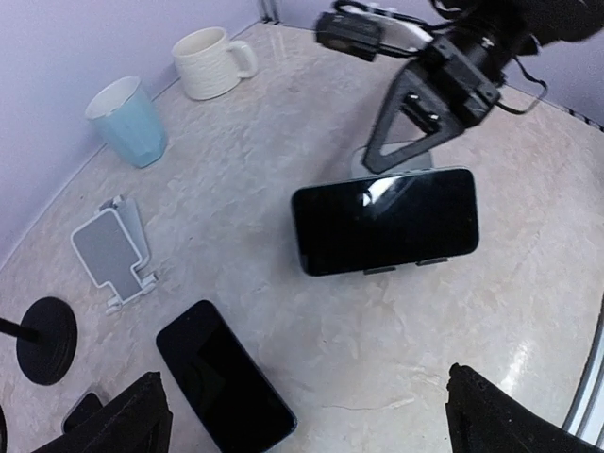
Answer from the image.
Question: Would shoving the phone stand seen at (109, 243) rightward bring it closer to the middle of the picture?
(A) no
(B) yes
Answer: (B) yes

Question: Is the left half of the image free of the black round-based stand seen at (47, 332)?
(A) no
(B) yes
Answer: (A) no

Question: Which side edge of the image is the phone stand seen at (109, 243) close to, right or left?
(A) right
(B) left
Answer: (B) left

